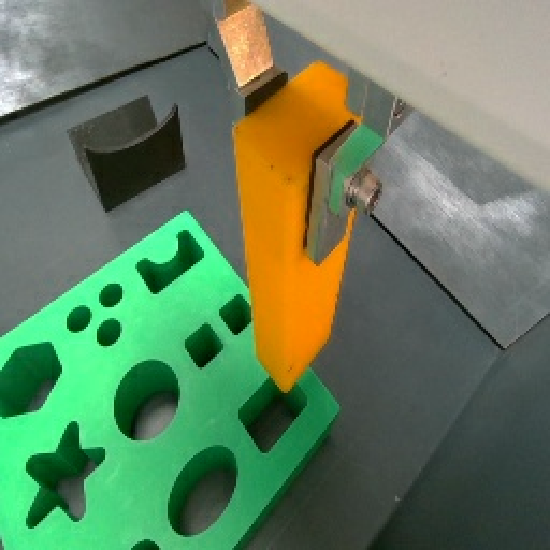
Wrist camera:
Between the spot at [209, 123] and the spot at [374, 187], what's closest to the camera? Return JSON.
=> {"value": "spot at [374, 187]"}
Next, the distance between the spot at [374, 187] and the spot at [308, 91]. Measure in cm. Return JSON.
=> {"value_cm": 4.9}
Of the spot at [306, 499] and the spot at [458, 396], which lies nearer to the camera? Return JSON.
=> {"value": "spot at [306, 499]"}
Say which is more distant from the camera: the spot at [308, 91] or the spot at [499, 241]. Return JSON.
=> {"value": "spot at [499, 241]"}
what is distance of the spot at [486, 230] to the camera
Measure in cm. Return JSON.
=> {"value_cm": 38.7}
